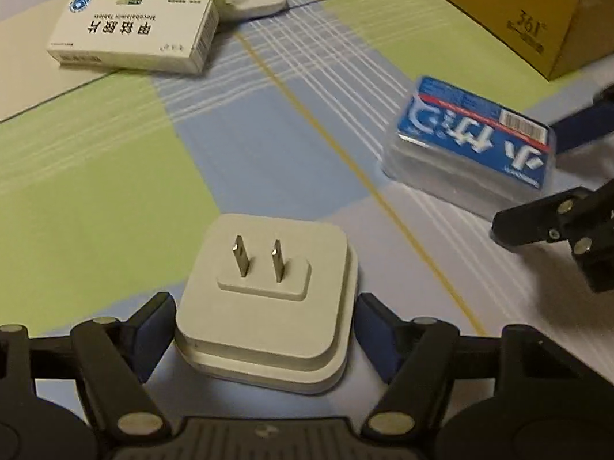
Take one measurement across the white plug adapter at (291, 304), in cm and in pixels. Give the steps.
Physical span: about 5.7 cm
Endpoints: (184, 290), (351, 313)
Apparent span = sqrt((351 - 184)^2 + (313 - 290)^2) = 169 px
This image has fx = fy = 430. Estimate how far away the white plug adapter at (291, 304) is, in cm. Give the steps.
Distance = focal length * physical span / apparent span = 430 * 5.7 / 169 = 14.5 cm
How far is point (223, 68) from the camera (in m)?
0.269
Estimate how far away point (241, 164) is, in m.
0.222
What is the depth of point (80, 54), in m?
0.269
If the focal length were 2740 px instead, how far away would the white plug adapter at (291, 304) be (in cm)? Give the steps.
Distance = focal length * physical span / apparent span = 2740 * 5.7 / 169 = 92.4 cm
